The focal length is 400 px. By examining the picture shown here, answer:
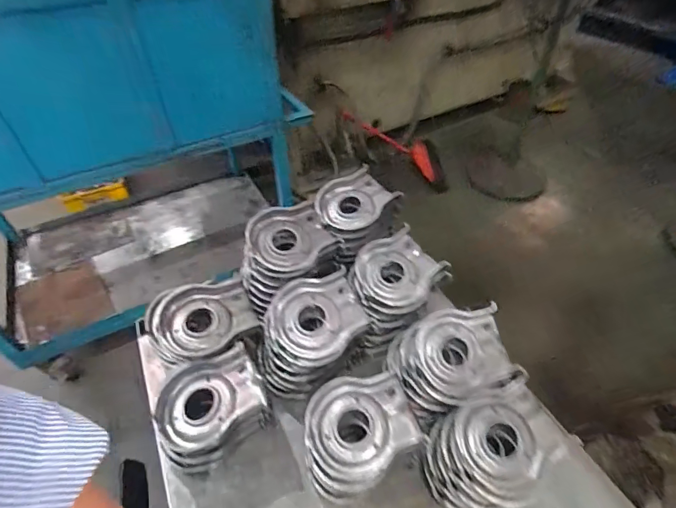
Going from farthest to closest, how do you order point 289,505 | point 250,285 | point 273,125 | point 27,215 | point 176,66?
point 27,215, point 273,125, point 176,66, point 250,285, point 289,505

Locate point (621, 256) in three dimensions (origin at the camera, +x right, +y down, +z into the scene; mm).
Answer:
(1296, 13, 1813)

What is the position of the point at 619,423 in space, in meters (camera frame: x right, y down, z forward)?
(0.793, 0.477, 1.118)

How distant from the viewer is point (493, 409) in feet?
1.514

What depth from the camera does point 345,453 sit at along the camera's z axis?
1.430 feet

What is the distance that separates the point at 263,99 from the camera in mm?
1166

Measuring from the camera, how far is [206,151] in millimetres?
1174

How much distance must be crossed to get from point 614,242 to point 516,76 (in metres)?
1.153

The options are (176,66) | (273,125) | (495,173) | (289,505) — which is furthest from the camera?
(495,173)

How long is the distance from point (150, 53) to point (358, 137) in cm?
132.2

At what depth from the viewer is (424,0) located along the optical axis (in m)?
1.840

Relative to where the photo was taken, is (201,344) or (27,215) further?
(27,215)

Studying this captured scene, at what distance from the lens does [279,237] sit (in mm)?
593

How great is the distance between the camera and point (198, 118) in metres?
1.174

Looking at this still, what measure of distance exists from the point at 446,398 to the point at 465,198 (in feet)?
5.599

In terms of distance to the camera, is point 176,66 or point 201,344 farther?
point 176,66

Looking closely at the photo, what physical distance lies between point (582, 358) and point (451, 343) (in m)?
1.387

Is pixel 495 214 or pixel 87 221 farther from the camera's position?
pixel 495 214

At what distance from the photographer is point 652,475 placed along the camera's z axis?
1.016 m

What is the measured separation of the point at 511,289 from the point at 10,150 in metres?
1.858

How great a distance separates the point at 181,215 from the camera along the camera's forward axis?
1.748m

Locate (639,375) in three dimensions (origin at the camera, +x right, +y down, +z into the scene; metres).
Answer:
(1.113, 0.448, 1.461)

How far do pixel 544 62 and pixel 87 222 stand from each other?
8.504 feet
